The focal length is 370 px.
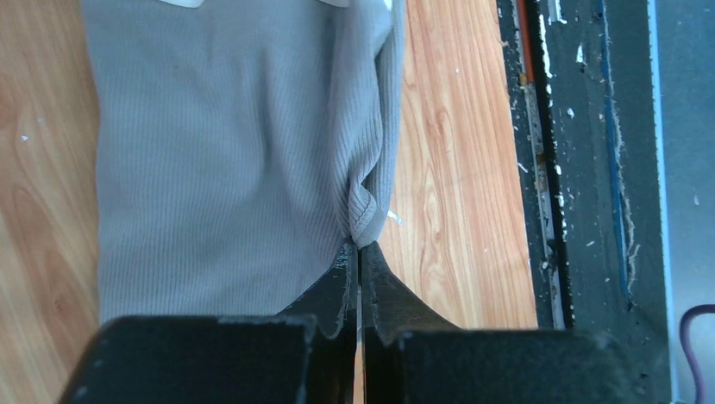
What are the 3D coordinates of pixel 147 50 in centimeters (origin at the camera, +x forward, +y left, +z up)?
(15.7, 8.8, 6.4)

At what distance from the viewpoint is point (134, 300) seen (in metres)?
0.160

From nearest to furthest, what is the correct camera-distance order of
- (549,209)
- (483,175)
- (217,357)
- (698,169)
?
(217,357) < (483,175) < (549,209) < (698,169)

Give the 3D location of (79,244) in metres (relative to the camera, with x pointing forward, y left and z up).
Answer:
(0.160, 0.119, -0.018)

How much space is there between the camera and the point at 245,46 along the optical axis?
0.163 metres

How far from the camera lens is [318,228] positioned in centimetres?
16.0

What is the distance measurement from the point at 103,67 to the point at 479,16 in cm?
20.8

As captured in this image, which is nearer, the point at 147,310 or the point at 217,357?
the point at 217,357

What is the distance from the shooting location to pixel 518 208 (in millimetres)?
260

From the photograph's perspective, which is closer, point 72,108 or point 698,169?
point 72,108

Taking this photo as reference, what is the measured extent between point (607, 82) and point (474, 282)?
190 millimetres

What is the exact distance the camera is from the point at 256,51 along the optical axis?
0.164 meters

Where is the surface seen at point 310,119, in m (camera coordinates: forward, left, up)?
(0.164, 0.021, 0.036)

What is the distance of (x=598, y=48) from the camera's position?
10.94 inches

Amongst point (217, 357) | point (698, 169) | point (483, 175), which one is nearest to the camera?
point (217, 357)

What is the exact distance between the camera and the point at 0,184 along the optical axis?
0.149 metres

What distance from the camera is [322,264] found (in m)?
0.164

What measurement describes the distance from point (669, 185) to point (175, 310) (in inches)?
15.72

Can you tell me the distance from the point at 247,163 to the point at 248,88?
33mm

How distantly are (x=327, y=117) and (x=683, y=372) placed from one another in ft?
1.436

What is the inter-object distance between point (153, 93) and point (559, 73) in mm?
260

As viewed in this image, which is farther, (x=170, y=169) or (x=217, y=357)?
(x=170, y=169)

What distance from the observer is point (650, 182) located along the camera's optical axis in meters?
0.313
